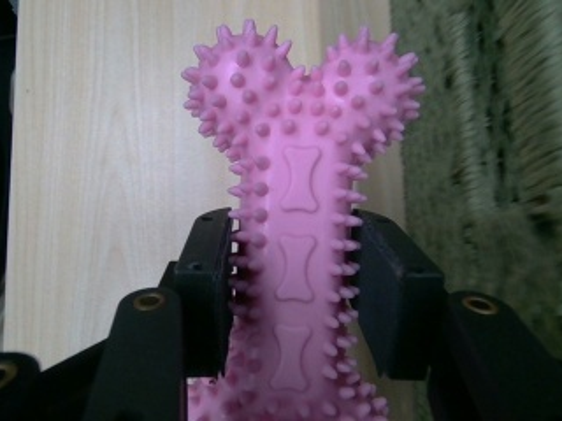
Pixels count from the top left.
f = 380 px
Relative to the camera, the pink spiky bone-shaped toy located at x=294, y=176 sits at a depth of 89 millimeters.
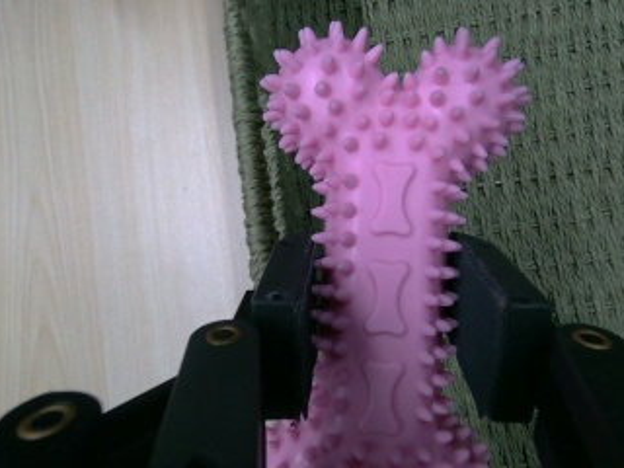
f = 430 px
Relative to the camera, the surface at x=174, y=312 sits at a depth of 265 millimeters.
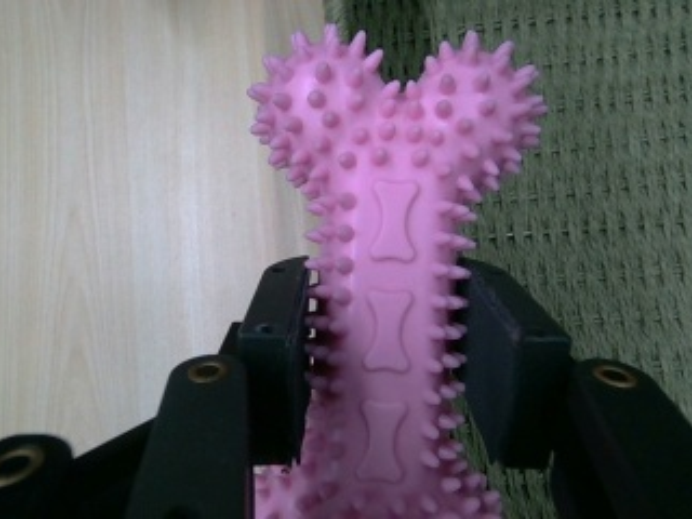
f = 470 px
Relative to the camera, the pink spiky rubber bone toy located at x=396, y=215 sits at a depth of 88 millimeters.
